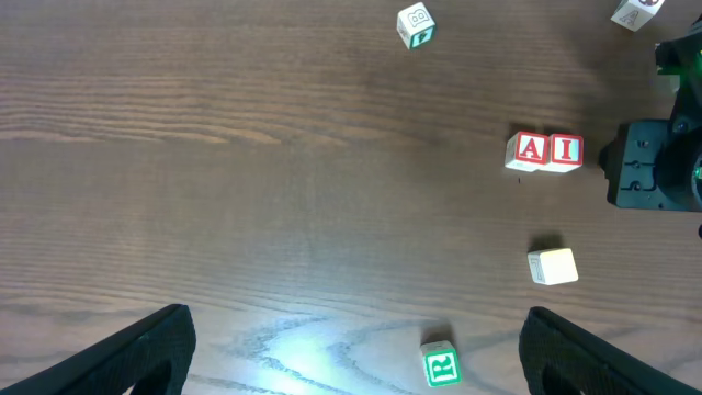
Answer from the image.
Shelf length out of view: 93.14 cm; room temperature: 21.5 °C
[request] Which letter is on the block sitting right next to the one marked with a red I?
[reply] A
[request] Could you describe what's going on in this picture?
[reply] Several small light-colored blocks, some with printed letters, are scattered across a brown wood-grain surface. Two dark gripper fingers reach in from the bottom corners, and a piece of dark mechanical equipment sits at the right edge.
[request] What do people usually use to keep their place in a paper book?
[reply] A bookmark
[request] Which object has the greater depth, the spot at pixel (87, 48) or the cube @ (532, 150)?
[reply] spot at pixel (87, 48)
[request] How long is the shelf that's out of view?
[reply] The shelf is 93.14 cm long.
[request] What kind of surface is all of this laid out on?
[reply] A brown wood-grain surface
